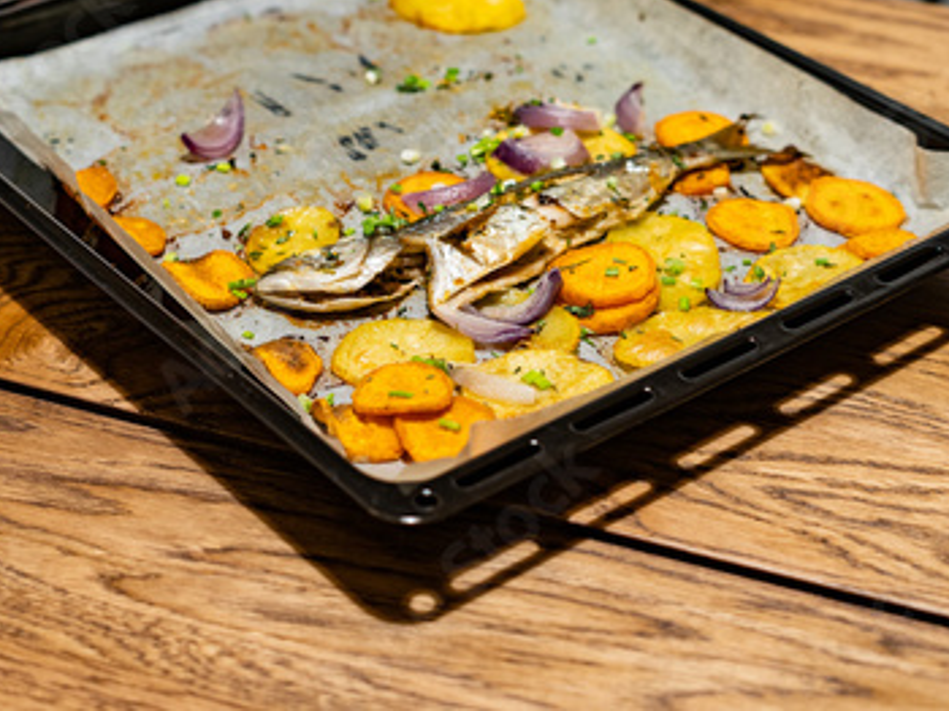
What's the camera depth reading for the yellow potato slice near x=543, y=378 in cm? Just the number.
100.3
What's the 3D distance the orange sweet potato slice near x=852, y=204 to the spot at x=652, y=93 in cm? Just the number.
16.6
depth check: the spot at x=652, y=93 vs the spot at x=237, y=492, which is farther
spot at x=652, y=93
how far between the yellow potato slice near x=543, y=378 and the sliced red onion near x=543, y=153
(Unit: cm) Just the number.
20.4
